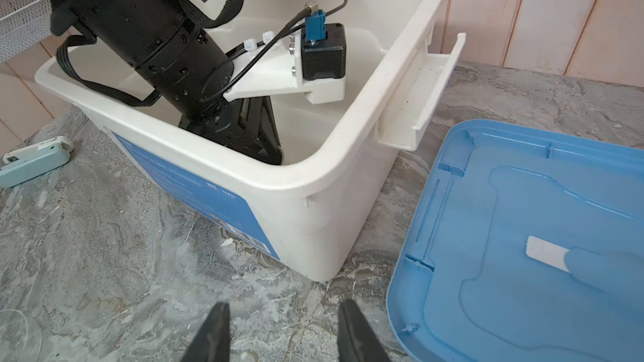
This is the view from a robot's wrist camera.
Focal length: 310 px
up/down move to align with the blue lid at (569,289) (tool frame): 110 millimeters down
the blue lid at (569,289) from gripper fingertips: 260 millimeters
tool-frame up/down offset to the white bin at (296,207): 22 millimeters down
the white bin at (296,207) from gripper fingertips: 79 millimeters
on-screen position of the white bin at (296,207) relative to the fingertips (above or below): above
